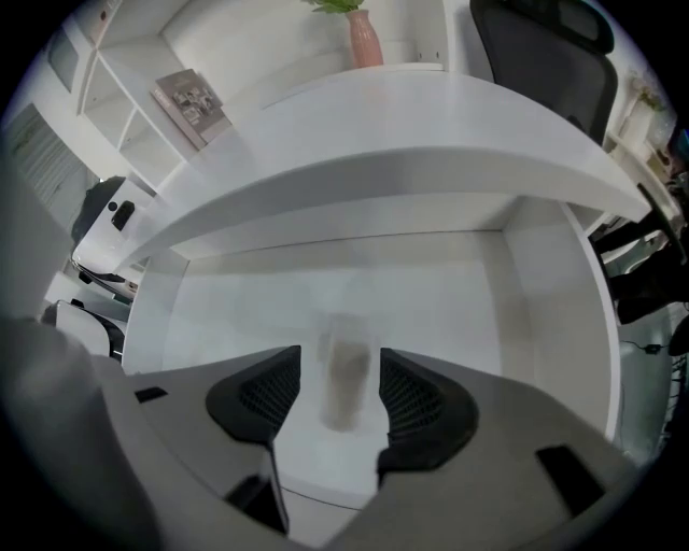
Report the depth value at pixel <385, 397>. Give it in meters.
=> 0.082m
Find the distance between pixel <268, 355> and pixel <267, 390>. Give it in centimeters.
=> 1.9cm
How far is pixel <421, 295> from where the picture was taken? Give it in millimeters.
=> 135mm
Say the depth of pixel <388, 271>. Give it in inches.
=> 5.8in
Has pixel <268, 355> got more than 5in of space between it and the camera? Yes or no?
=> no
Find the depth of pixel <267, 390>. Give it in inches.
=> 2.4in
